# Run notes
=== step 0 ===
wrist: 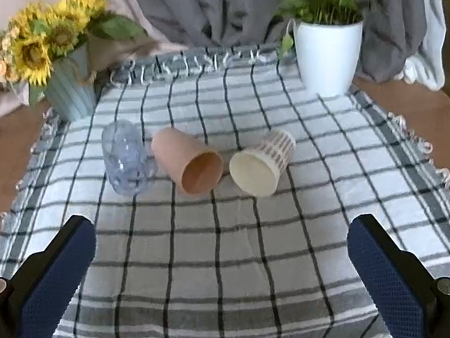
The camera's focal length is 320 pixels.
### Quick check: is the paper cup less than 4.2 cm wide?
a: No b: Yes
a: No

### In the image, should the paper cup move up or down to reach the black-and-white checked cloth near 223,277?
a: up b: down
b: down

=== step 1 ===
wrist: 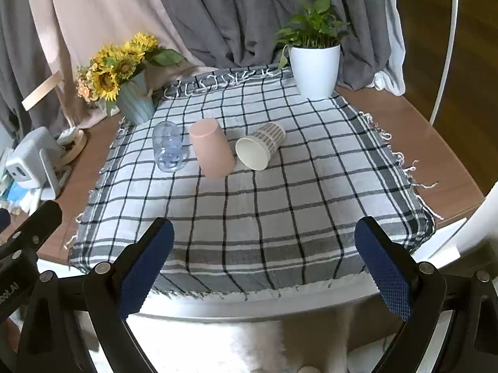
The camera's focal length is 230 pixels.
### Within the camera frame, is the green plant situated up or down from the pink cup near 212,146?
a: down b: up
b: up

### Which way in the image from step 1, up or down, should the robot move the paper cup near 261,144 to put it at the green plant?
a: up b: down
a: up

